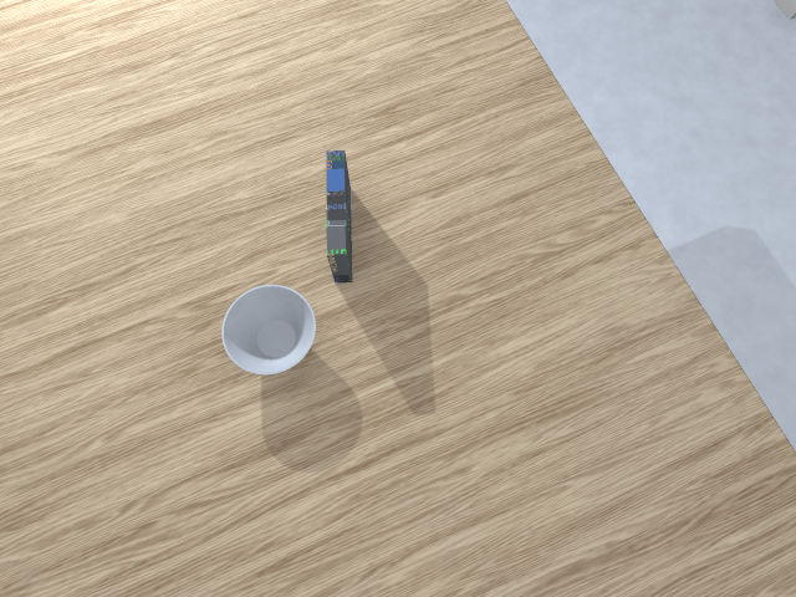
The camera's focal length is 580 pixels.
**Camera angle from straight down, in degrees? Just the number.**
19

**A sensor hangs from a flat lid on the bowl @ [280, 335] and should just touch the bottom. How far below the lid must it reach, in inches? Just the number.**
1.4

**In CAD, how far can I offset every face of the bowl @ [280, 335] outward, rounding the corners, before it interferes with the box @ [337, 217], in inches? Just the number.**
1.5

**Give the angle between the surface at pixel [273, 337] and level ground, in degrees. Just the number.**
0

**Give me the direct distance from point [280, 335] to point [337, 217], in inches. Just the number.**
5.0

